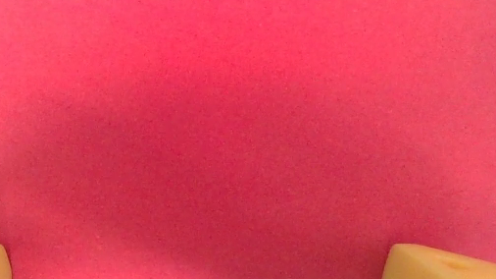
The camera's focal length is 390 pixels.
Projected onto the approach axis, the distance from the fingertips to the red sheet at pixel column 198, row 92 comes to 15 millimetres.
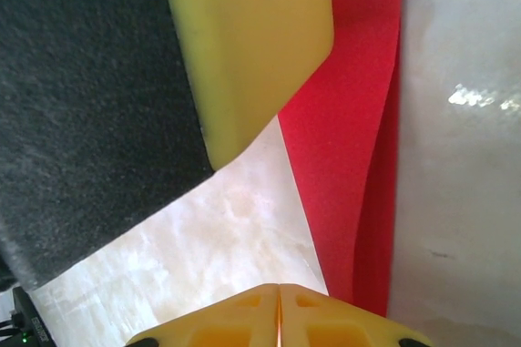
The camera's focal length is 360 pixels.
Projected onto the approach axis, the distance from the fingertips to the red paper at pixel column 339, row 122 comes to 17 millimetres.
